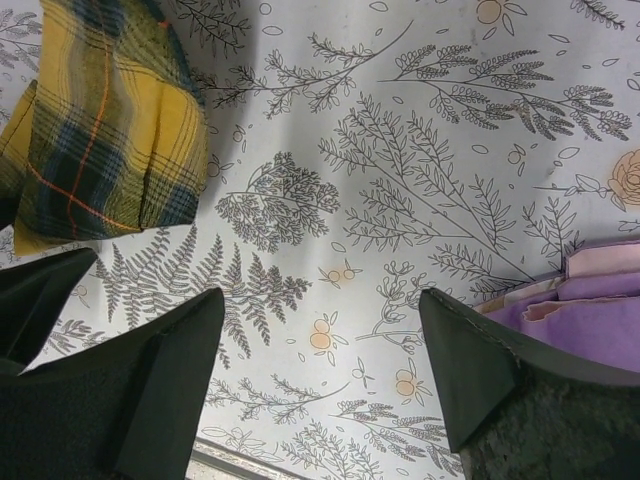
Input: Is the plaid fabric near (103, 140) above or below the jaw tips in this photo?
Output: Above
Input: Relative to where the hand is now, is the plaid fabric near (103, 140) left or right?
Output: Left
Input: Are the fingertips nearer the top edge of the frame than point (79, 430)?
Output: Yes
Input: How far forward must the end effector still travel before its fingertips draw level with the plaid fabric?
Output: About 10.1 centimetres
